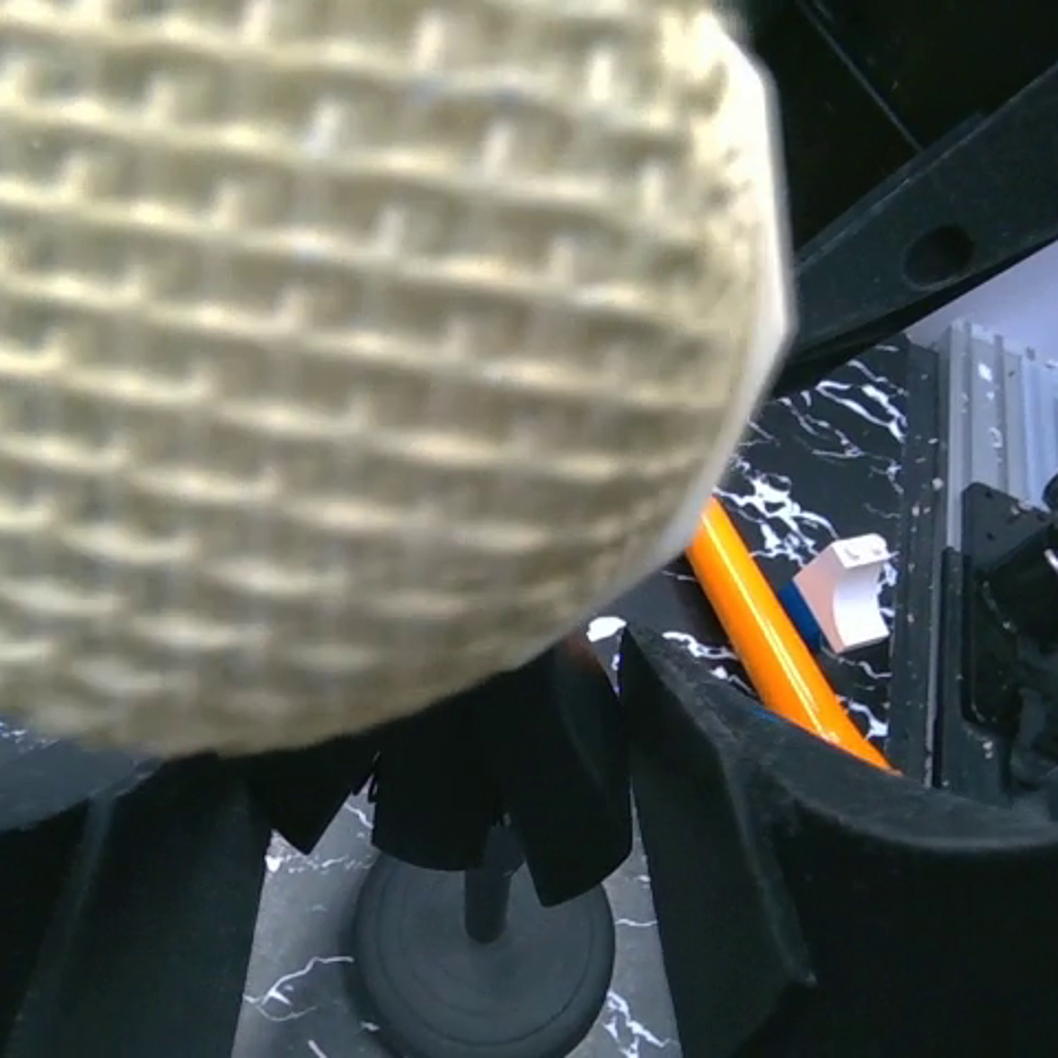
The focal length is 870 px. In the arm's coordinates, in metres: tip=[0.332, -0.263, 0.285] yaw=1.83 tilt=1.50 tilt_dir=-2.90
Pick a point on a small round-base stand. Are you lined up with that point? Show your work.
Small round-base stand: pixel (474, 970)
Going straight down, the gripper lands at: (321, 941)
Offset right in the picture ≈ 0.067 m
Offset up in the picture ≈ -0.008 m
Picture right, in the arm's axes = (cos(yaw), sin(yaw)) = (cos(1.83), sin(1.83)) = (-0.256, 0.967)
Picture up, in the arm's axes = (-sin(yaw), cos(yaw)) = (-0.967, -0.256)
Move = offset right × picture right + offset up × picture up = 0.067 × (-0.256, 0.967) + (-0.008) × (-0.967, -0.256) = (-0.009, 0.067) m
Target = tip + move = (0.332, -0.263) + (-0.009, 0.067) = (0.323, -0.196) m
Length of the move = √((-0.009)² + 0.067²) = 0.068 m
Lined up (within 0.02 m)? 0.068 ≥ 0.02, so no
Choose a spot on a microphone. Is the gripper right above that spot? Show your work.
Microphone: pixel (258, 358)
Going straight down, the gripper lands at: (321, 941)
Offset right in the picture ≈ -0.031 m
Offset up in the picture ≈ -0.035 m, ignoring height (the point only appears above the landing spot because of the viewpoint)
Picture right, in the arm's axes = (cos(yaw), sin(yaw)) = (cos(1.83), sin(1.83)) = (-0.256, 0.967)
Picture up, in the arm's axes = (-sin(yaw), cos(yaw)) = (-0.967, -0.256)
Move = offset right × picture right + offset up × picture up = -0.031 × (-0.256, 0.967) + (-0.035) × (-0.967, -0.256) = (0.042, -0.021) m
Target = tip + move = (0.332, -0.263) + (0.042, -0.021) = (0.374, -0.284) m
Length of the move = √(0.042² + (-0.021)²) = 0.047 m
Lined up (within 0.02 m)? 0.047 ≥ 0.02, so no
